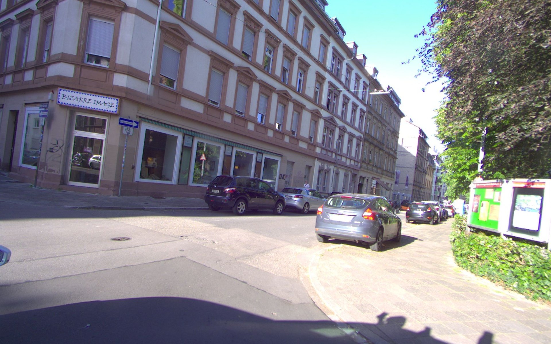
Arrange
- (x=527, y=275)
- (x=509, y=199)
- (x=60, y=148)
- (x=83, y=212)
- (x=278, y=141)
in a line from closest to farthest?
(x=527, y=275) → (x=509, y=199) → (x=83, y=212) → (x=60, y=148) → (x=278, y=141)

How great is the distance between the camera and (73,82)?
11.2 metres

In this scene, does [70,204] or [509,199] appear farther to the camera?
[70,204]

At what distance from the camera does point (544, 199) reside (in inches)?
193

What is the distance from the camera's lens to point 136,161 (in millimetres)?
12314

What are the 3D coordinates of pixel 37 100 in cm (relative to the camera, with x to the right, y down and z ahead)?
(-1016, -324, 1205)

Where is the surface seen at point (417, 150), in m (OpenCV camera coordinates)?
(30.71, -6.25, 61.91)

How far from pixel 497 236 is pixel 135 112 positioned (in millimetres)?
12896

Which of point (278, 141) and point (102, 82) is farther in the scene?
point (278, 141)

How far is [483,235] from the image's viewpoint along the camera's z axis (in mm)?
6308

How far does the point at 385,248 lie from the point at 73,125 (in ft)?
41.1

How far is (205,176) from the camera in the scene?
1626 cm

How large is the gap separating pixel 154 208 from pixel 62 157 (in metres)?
4.51

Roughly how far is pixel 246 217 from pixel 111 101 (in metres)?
7.07

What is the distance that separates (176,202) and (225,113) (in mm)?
6144

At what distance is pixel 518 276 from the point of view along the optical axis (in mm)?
5193

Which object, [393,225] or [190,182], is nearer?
[393,225]

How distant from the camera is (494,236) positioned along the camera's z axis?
19.0ft

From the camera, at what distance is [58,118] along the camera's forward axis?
36.7 ft

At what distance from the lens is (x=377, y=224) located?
23.8 ft

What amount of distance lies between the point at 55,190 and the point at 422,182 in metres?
73.5

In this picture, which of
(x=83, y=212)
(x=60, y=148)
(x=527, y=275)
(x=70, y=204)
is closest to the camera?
(x=527, y=275)

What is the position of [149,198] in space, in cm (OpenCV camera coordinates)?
(-561, 79, 1244)
